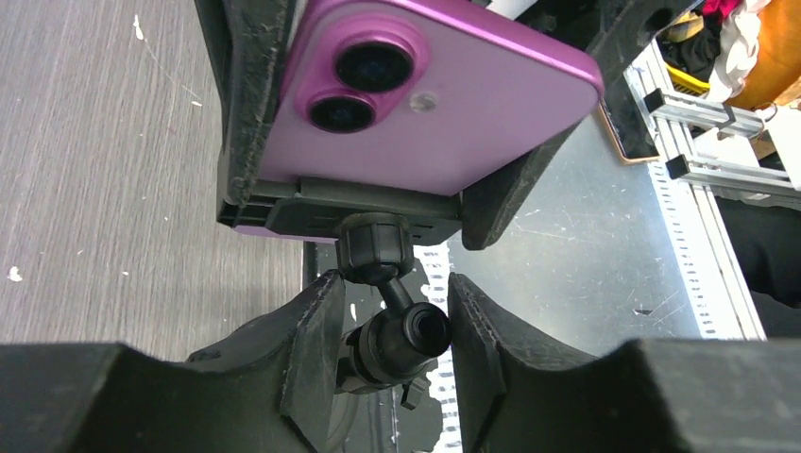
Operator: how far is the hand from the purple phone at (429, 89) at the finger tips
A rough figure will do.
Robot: 8 centimetres
